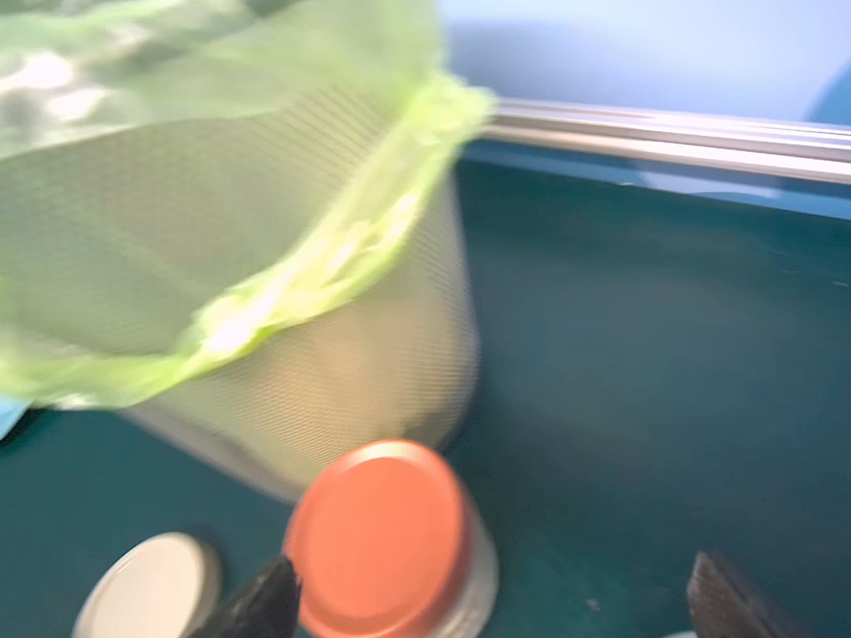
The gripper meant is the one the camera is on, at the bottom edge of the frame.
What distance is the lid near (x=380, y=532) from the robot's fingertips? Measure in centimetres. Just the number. 11.8
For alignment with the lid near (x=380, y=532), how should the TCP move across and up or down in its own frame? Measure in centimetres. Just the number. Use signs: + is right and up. (-4.8, -7.5)
